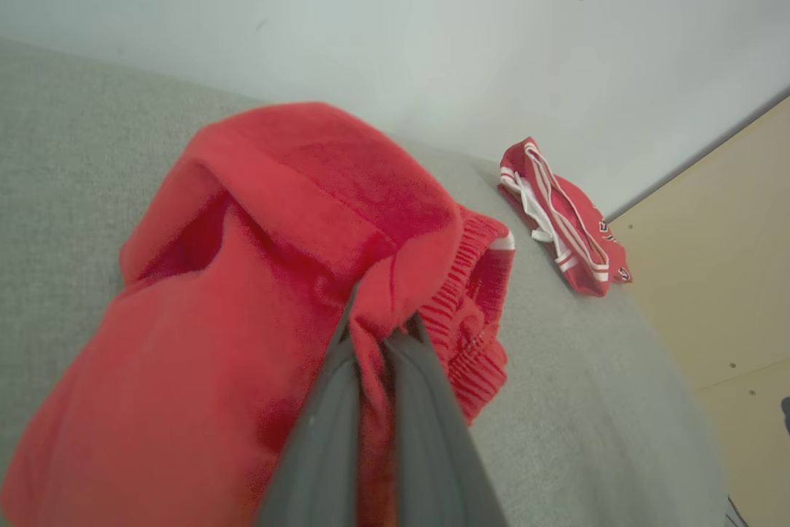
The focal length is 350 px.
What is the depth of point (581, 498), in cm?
21.4
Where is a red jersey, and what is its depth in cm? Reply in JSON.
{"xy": [563, 219], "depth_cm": 37.3}
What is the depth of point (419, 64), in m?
0.470
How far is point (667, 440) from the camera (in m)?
0.316
